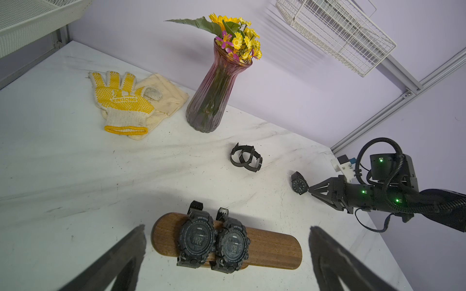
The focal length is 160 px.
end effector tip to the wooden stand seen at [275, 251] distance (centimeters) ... 22.8
